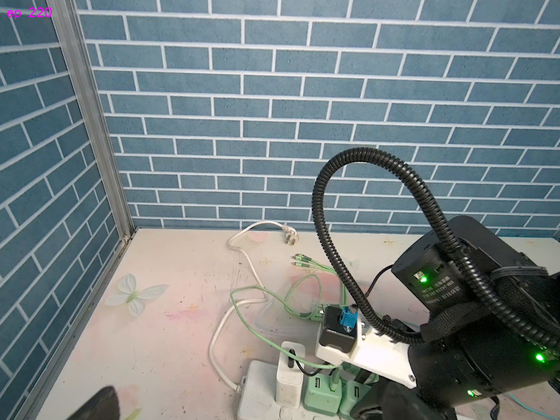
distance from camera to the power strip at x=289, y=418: 353 millimeters
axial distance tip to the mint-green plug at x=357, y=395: 147 millimeters
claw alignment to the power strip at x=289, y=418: right 58 millimeters, down 265 millimeters
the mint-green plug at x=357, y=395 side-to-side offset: right 133 millimeters
